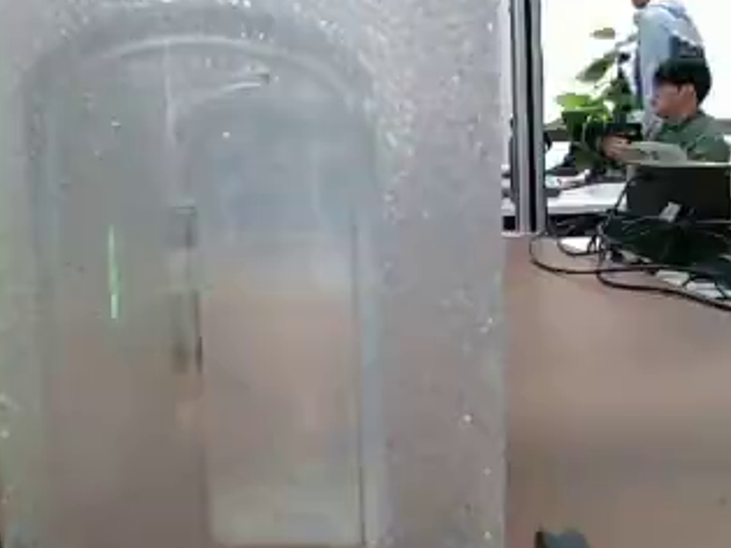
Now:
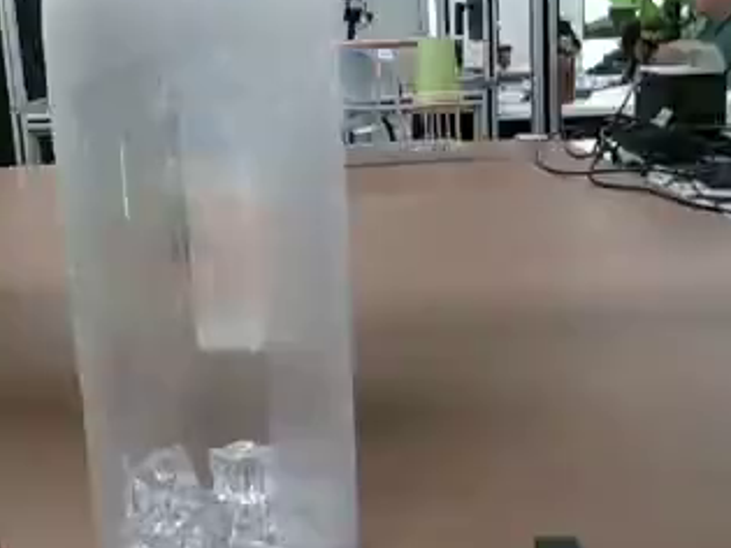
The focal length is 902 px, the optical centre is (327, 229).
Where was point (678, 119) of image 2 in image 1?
[685, 214]
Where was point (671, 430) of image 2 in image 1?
out of view
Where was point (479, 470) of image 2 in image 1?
out of view
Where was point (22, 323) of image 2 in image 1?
out of view
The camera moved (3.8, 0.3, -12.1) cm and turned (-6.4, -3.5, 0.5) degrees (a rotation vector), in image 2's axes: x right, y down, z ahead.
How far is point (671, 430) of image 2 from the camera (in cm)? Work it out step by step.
Same point in image 1: out of view, so can't triangulate
Depth by eye ~ 41.1 cm
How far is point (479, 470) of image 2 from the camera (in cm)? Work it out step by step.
Same point in image 1: out of view, so can't triangulate
Depth by eye ~ 38.6 cm
